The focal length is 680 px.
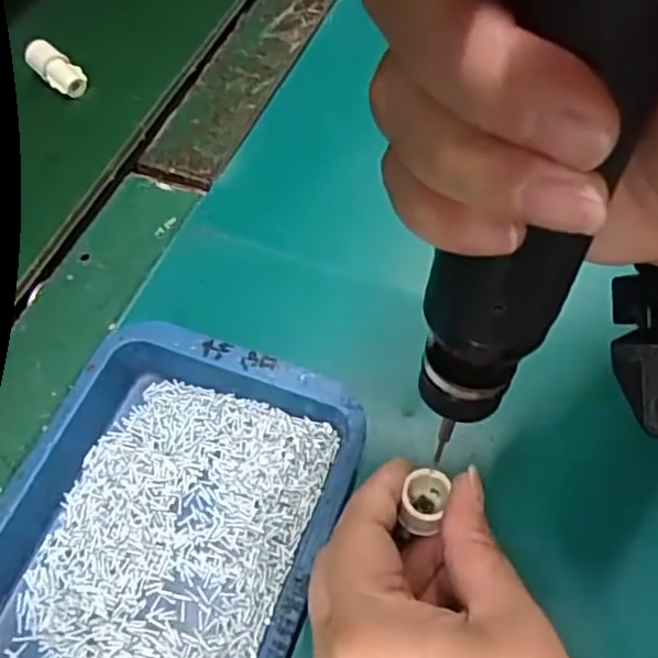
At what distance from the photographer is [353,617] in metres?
0.188

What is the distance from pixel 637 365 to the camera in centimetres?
18.7

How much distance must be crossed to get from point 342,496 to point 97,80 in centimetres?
31.4

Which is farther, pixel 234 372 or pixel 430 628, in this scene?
pixel 234 372

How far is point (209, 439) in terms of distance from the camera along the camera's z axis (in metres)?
0.287

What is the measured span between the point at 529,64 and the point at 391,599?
14.6cm

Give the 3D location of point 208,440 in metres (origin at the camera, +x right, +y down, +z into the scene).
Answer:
(-0.051, 0.047, 0.287)

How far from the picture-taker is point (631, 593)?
26.6 cm

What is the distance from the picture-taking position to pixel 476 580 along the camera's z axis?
21.3 cm

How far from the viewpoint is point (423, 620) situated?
0.189 m

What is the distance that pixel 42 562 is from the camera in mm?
263

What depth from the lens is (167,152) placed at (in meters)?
0.382

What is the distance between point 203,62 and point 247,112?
70 mm

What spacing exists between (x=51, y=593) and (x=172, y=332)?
0.111 metres

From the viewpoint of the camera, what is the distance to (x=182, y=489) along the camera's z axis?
0.276 metres

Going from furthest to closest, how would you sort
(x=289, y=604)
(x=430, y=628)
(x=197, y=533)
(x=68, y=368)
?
(x=68, y=368), (x=197, y=533), (x=289, y=604), (x=430, y=628)

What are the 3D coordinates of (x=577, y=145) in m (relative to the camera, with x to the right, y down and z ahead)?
(0.040, -0.030, 0.110)

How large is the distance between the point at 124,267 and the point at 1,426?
0.313 feet

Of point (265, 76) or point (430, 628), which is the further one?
point (265, 76)

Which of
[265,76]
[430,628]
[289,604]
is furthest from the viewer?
[265,76]

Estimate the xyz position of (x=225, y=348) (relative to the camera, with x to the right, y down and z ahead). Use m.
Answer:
(-0.044, 0.008, 0.289)

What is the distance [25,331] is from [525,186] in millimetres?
273
